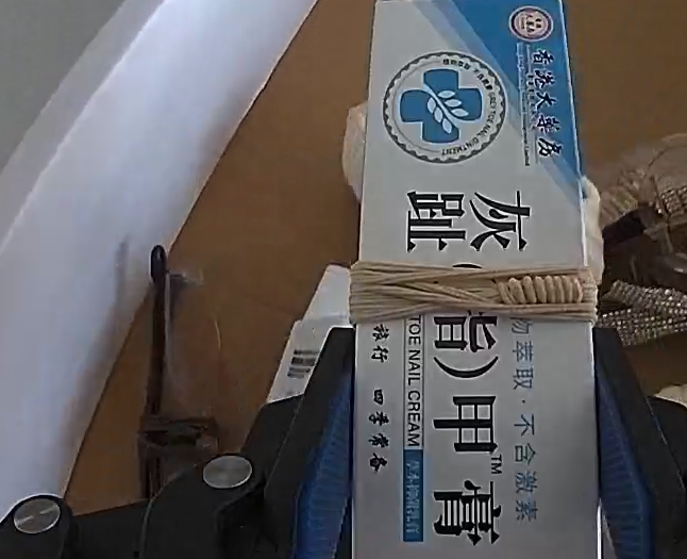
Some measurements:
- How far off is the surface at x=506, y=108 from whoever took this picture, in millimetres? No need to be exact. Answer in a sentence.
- In camera coordinates, the surface at x=506, y=108 has a depth of 106 mm.
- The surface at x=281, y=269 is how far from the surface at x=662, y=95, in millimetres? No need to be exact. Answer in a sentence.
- The distance from the surface at x=662, y=95 to the surface at x=281, y=269 is 182 mm.
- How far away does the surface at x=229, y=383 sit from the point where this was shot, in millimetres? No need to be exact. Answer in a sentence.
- The surface at x=229, y=383 lies at roughly 224 mm from the camera.
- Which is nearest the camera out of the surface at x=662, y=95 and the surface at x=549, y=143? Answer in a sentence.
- The surface at x=662, y=95 and the surface at x=549, y=143 differ in depth, and the closer of them is the surface at x=549, y=143.
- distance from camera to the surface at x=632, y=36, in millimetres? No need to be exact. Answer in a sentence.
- The distance from the camera to the surface at x=632, y=36 is 274 mm.
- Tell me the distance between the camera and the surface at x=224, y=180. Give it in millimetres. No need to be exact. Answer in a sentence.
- The surface at x=224, y=180 has a depth from the camera of 255 mm.
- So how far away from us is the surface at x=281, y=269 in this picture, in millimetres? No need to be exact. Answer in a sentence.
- The camera sees the surface at x=281, y=269 at a depth of 240 mm.
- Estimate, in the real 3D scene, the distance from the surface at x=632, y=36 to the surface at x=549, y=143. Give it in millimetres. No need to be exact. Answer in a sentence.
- The 3D distance between the surface at x=632, y=36 and the surface at x=549, y=143 comes to 218 mm.
